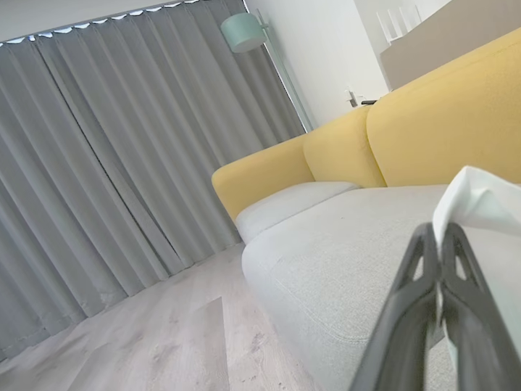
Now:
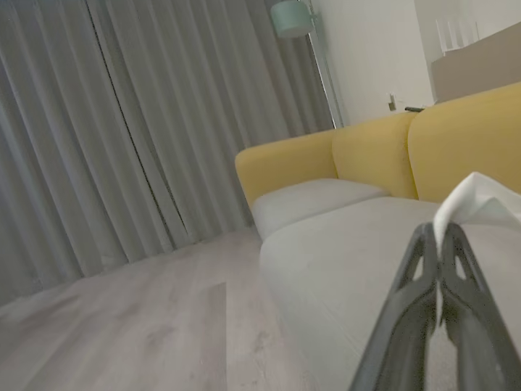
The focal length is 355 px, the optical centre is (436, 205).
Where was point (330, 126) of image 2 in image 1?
[300, 131]
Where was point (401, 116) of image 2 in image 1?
[358, 111]
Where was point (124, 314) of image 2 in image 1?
[129, 342]
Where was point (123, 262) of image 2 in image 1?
[123, 296]
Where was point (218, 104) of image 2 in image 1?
[187, 128]
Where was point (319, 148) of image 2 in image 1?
[292, 154]
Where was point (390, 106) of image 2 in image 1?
[352, 102]
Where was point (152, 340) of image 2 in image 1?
[158, 359]
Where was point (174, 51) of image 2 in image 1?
[133, 83]
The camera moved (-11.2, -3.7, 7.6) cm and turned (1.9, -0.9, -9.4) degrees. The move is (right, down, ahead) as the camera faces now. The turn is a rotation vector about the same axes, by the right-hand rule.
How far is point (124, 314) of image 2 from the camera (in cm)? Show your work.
Match in image 1: (129, 342)
Lens distortion: too large to triangulate
Estimated depth ≈ 168.3 cm
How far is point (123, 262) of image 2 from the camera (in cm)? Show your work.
Match in image 1: (123, 296)
Lens distortion: too large to triangulate
Estimated depth ≈ 266.1 cm
